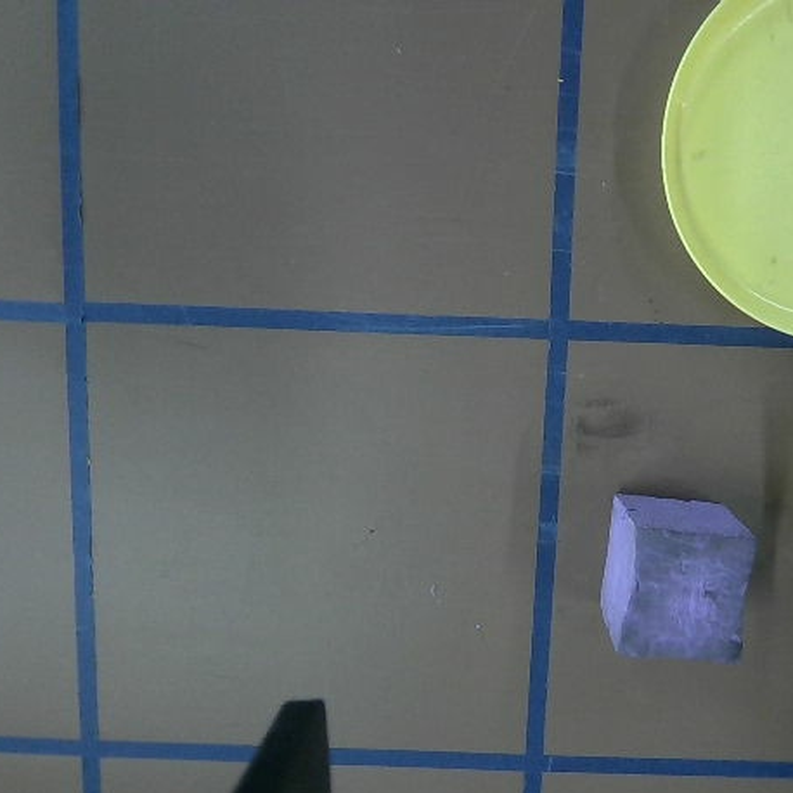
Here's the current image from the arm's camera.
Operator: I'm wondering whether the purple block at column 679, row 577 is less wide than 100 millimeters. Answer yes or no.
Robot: Yes.
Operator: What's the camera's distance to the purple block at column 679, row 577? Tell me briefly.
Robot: Looks like 370 millimeters.
